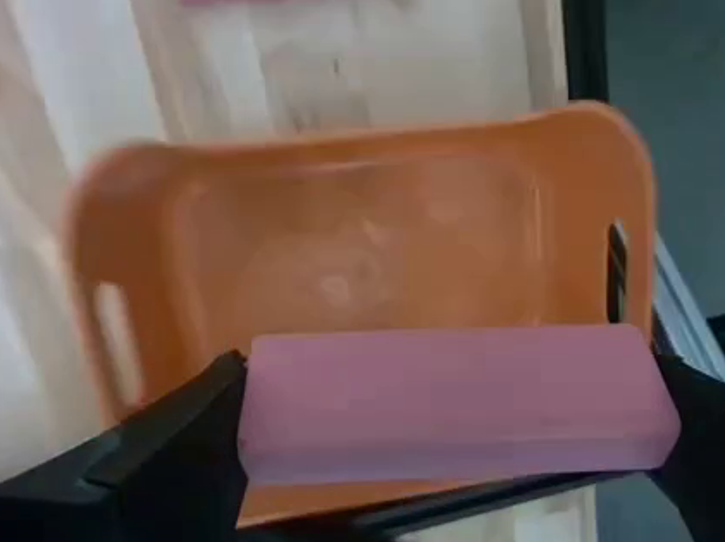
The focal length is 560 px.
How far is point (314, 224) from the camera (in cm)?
26.2
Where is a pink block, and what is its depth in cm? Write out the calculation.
Location: (446, 400)
Endpoints: (457, 330), (460, 481)
Apparent span = sqrt((460 - 457)**2 + (481 - 330)**2) = 151 px
Actual span ~ 2.7 cm
Distance = focal length * actual span / apparent span = 560 * 2.7 / 151 = 10.0 cm
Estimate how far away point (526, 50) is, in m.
0.261
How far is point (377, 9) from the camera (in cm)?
24.4
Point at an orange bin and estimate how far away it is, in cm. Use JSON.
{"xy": [369, 245], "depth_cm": 26.8}
